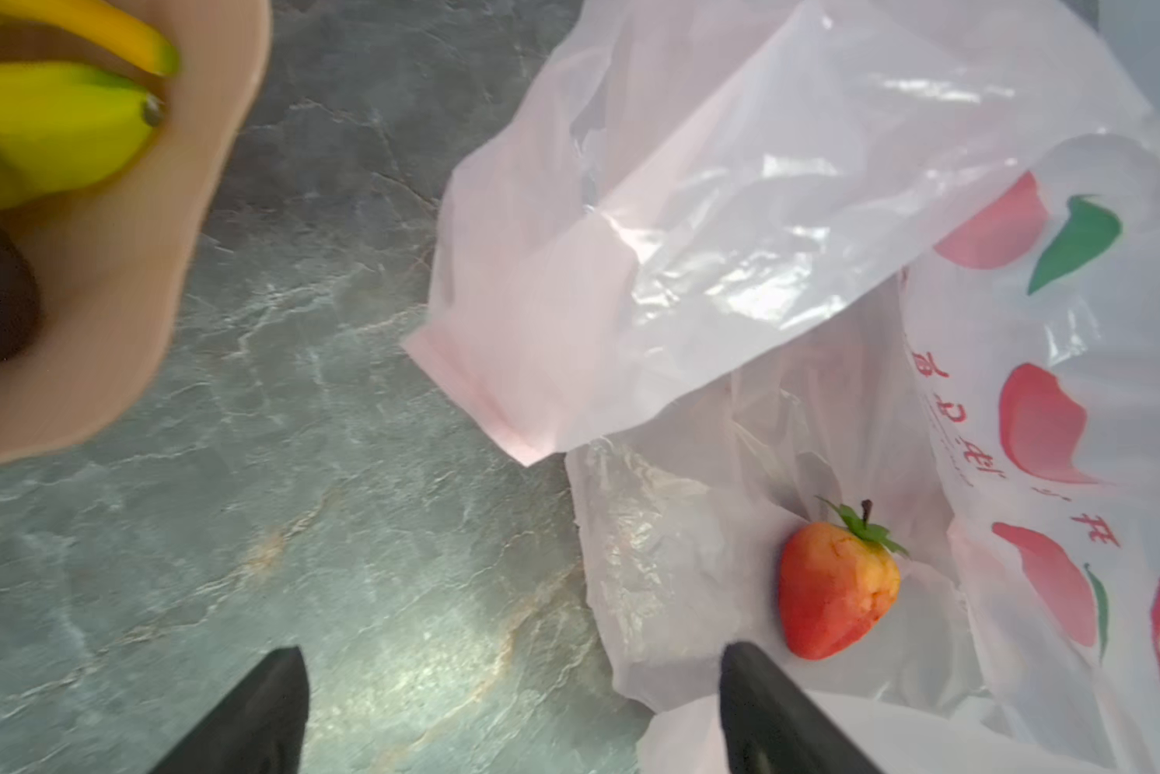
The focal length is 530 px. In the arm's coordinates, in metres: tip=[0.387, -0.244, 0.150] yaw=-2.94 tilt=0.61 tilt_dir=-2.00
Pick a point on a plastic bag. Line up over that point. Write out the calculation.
Plastic bag: pixel (717, 188)
Going straight down, the gripper lands at: (374, 519)
Offset right in the picture ≈ 0.045 m
Offset up in the picture ≈ 0.088 m
Picture right, in the arm's axes = (cos(yaw), sin(yaw)) = (cos(-2.94), sin(-2.94)) = (-0.980, -0.200)
Picture up, in the arm's axes = (-sin(yaw), cos(yaw)) = (0.200, -0.980)
Move = offset right · picture right + offset up · picture up = 0.045 · (-0.980, -0.200) + 0.088 · (0.200, -0.980) = (-0.026, -0.095) m
New position = tip + move = (0.387, -0.244) + (-0.026, -0.095) = (0.361, -0.339) m
Distance to move = √((-0.026)² + (-0.095)²) = 0.098 m
Lined up before moving (within 0.02 m)? 0.098 ≥ 0.02, so no
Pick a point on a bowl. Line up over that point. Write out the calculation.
Bowl: pixel (135, 285)
Going straight down, the gripper lands at: (374, 519)
Offset right in the picture ≈ -0.071 m
Offset up in the picture ≈ 0.076 m
Picture right, in the arm's axes = (cos(yaw), sin(yaw)) = (cos(-2.94), sin(-2.94)) = (-0.980, -0.200)
Picture up, in the arm's axes = (-sin(yaw), cos(yaw)) = (0.200, -0.980)
Move = offset right · picture right + offset up · picture up = -0.071 · (-0.980, -0.200) + 0.076 · (0.200, -0.980) = (0.085, -0.060) m
New position = tip + move = (0.387, -0.244) + (0.085, -0.060) = (0.472, -0.304) m
Distance to move = √(0.085² + (-0.060)²) = 0.104 m
Lined up before moving (within 0.02 m)? 0.104 ≥ 0.02, so no
